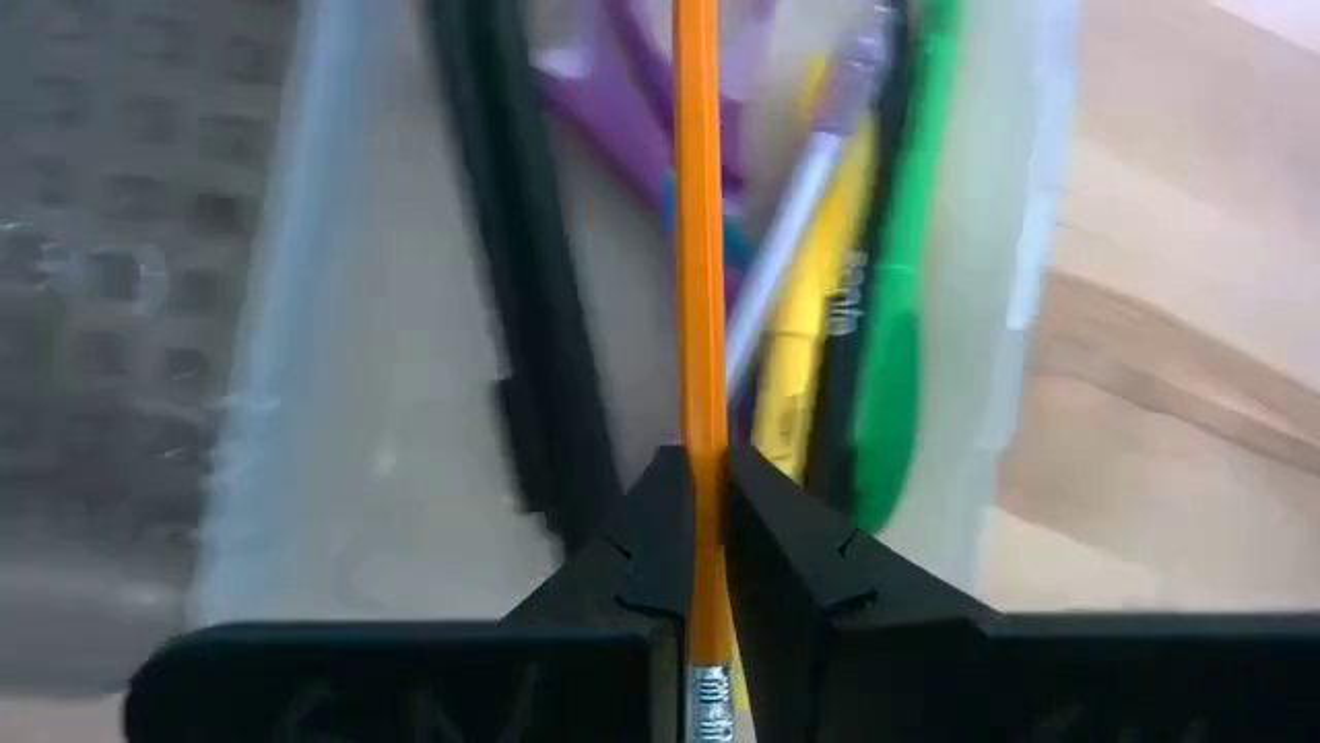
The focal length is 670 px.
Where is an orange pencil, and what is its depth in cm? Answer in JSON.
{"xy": [702, 248], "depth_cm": 10.3}
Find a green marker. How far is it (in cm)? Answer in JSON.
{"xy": [908, 271], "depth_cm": 14.6}
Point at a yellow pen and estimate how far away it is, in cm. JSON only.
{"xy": [815, 310], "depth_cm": 13.8}
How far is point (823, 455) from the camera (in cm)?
14.2
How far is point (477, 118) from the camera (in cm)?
13.5
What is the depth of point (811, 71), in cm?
15.3
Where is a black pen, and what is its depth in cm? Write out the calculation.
Location: (526, 310)
Edge pixels: (489, 279), (574, 263)
Apparent size = sqrt((574 - 489)^2 + (279 - 263)^2) = 86 px
Actual size: about 1.8 cm
Distance from the camera = focal length * actual size / apparent size = 670 * 1.8 / 86 = 14.0 cm
